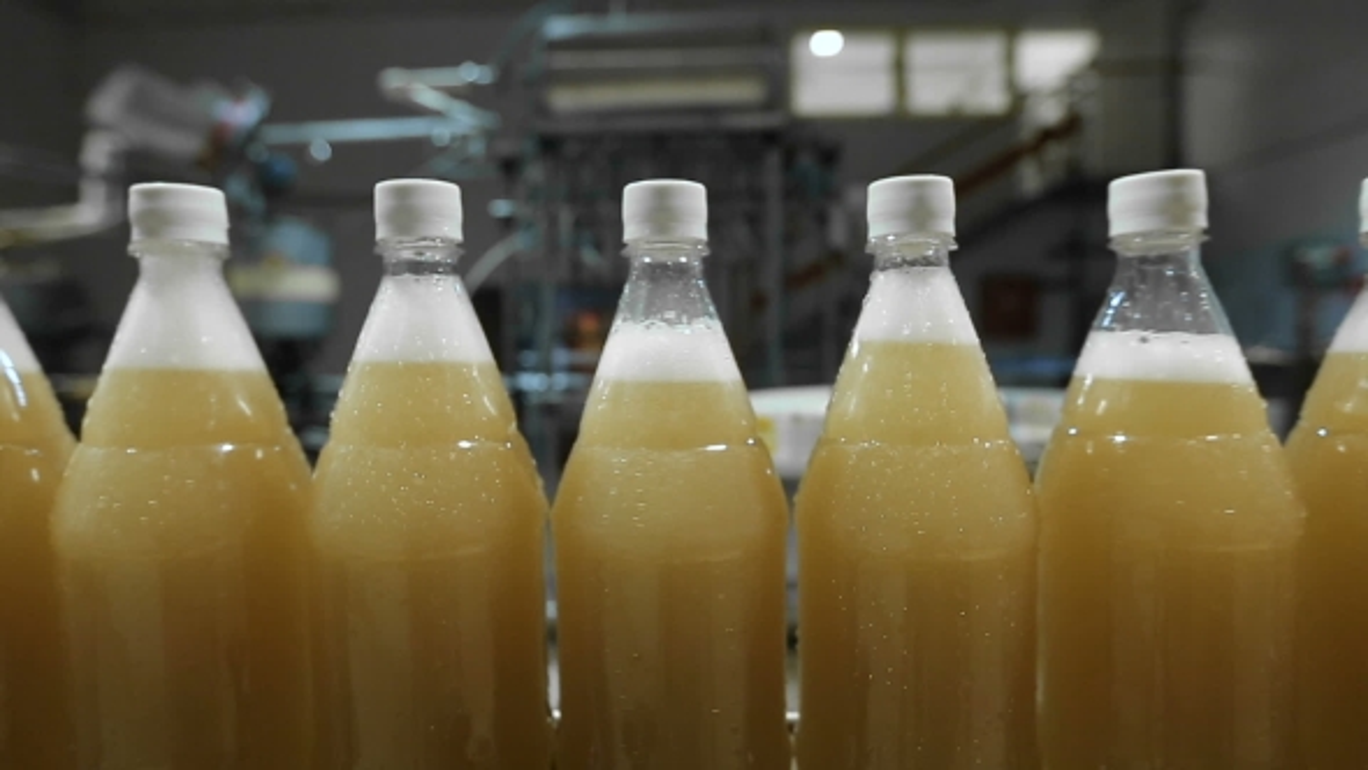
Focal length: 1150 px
the white bottle cap at <1155, 202> size along longest axis:
3.0 cm.
the white bottle cap at <1155, 202> z distance from camera:
35.0 cm.
